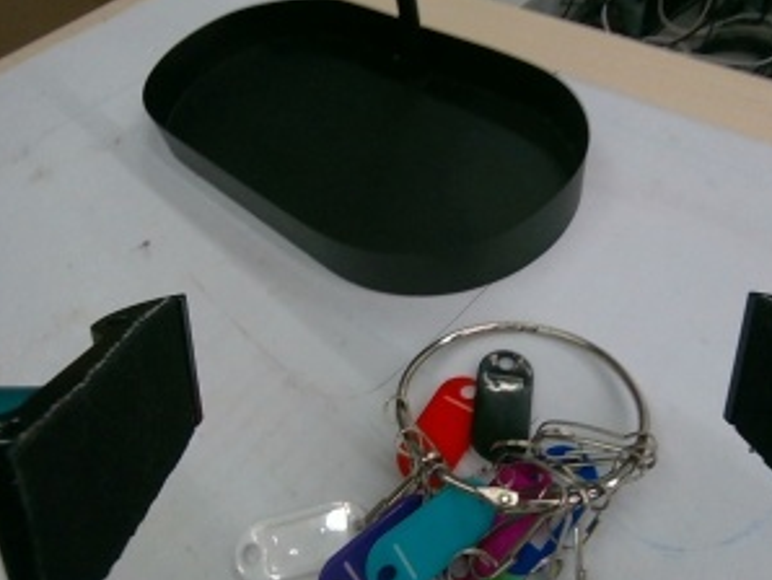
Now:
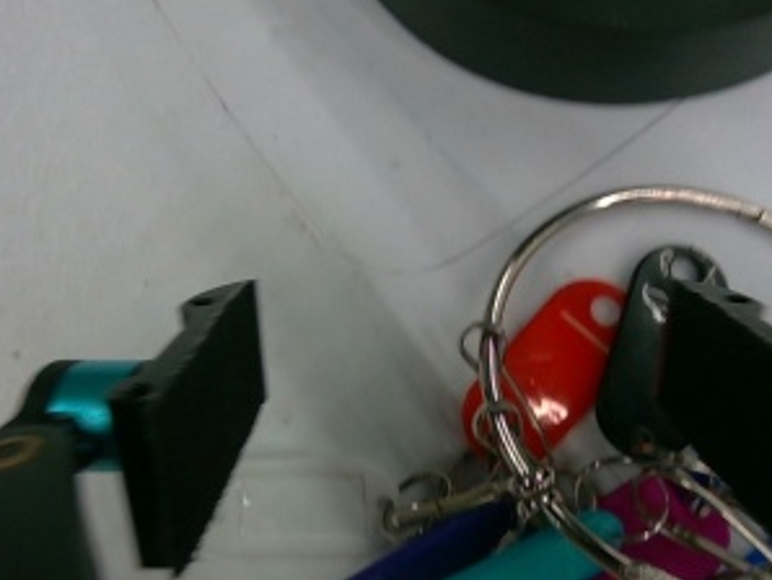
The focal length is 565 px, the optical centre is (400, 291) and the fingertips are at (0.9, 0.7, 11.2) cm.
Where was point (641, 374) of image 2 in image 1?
[491, 416]
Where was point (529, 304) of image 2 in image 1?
[426, 396]
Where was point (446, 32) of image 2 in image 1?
[361, 273]
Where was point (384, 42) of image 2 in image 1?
[330, 286]
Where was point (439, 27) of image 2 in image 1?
[357, 272]
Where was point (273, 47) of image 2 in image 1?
[269, 298]
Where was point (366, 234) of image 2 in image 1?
[331, 381]
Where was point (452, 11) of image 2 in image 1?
[360, 261]
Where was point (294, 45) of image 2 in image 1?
[281, 295]
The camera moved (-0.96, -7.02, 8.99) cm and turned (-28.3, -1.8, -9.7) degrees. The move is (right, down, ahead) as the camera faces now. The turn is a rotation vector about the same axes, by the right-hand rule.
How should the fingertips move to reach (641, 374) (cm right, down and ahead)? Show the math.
In image 1: (491, 416)
Lens distortion: small
Without the rotation = (491, 416) rotated by (28.3, 1.8, 9.7) degrees = (512, 148)
Shift in y = 148 - 374 = -226 px
Pixels from centre = 148 - 291 = -143 px
Depth = (focal length · move down - pixels from centre · move ahead) / shift = (565 · (-7.02) - (-143) · 8.99) / (-226) = (-3966.3 - (-1285.57)) / (-226) = -2680.73 / (-226) = 11.9 cm
Right of the camera = (x - centre x) · depth / focal length = (641 - 400) · 11.9 / 565 = 5.1 cm
Down from the camera = (y - centre y) · depth / focal length = (374 - 291) · 11.9 / 565 = 1.7 cm
From the fingertips = (right, down, depth) - fingertips = (5.1, 1.7, 11.9) - (0.9, 0.7, 11.2) = (4.2, 1.0, 0.7) cm
Between the fingers? maybe
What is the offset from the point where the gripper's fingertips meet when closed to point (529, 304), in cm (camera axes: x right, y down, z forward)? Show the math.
In image 1: (426, 396)
Lens distortion: small
Without the rotation = (426, 396) rotated by (28.3, 1.8, 9.7) degrees = (451, 116)
Shift in y = 116 - 304 = -188 px
Pixels from centre = 116 - 291 = -175 px
Depth = (focal length · move down - pixels from centre · move ahead) / shift = (565 · (-7.02) - (-175) · 8.99) / (-188) = (-3966.3 - (-1573.25)) / (-188) = -2393.05 / (-188) = 12.7 cm
Right of the camera = (x - centre x) · depth / focal length = (529 - 400) · 12.7 / 565 = 2.9 cm
Down from the camera = (y - centre y) · depth / focal length = (304 - 291) · 12.7 / 565 = 0.3 cm
From the fingertips = (right, down, depth) - fingertips = (2.9, 0.3, 12.7) - (0.9, 0.7, 11.2) = (2.0, -0.4, 1.5) cm
Between the fingers? no
